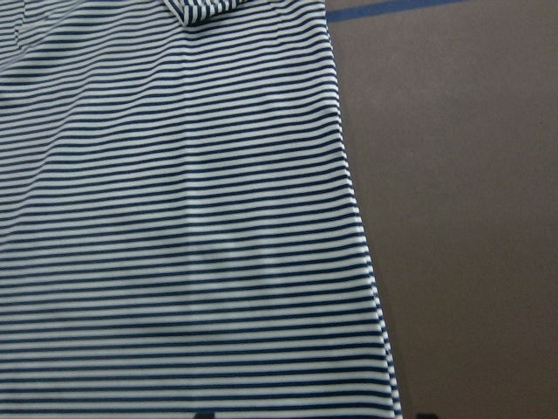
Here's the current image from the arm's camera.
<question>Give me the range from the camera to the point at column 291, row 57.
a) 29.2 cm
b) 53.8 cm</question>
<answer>a</answer>
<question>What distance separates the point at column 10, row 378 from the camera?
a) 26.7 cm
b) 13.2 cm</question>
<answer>a</answer>
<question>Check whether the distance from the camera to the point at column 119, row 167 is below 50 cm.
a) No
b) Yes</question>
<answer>b</answer>
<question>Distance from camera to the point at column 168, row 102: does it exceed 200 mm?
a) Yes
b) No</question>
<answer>a</answer>
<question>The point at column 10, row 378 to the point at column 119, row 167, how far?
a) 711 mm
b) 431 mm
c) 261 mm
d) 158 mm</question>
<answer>d</answer>
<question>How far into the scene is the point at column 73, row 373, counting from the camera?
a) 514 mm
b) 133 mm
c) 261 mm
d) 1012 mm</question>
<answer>c</answer>
